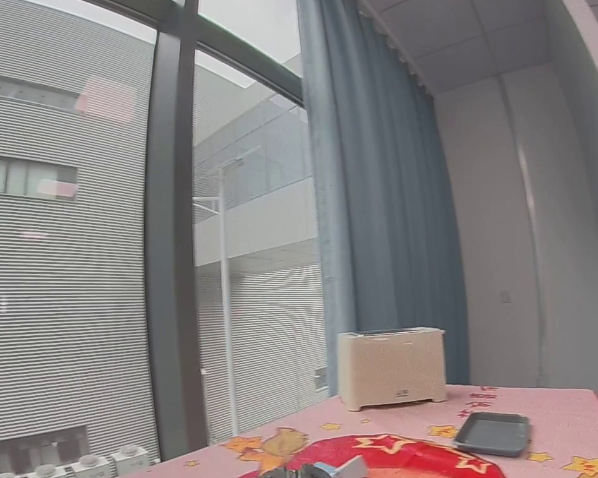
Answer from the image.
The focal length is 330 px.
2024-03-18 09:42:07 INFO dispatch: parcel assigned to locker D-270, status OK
<question>how far away is the toaster at (393,367) from the camera in this shot
I need it in cm. A rough figure will do. Digits only.</question>
<answer>65</answer>
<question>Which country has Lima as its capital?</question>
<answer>Peru</answer>
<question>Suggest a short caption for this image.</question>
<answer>Toaster on a table by the window</answer>
<question>Please estimate how far the surface at (57,218) lies from the surface at (551,227). I need it in cm. A rough figure will do. Digits only.</question>
<answer>292</answer>
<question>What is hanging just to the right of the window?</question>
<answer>It is a long blue-grey curtain.</answer>
<question>What's the camera's distance to the surface at (26,358) in cm? A rough figure will do. Digits only.</question>
<answer>58</answer>
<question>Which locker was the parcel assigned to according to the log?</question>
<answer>The parcel was assigned to locker D-270.</answer>
<question>Estimate, in the real 3D scene, the distance from the surface at (393,217) to the toaster at (393,367). I need it in cm. A rough figure will do. Digits only.</question>
<answer>107</answer>
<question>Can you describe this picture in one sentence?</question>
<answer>A cream toaster and a grey tray sit on a table with a pink patterned cloth, beside a tall window with a blue curtain and a view of a pale building.</answer>
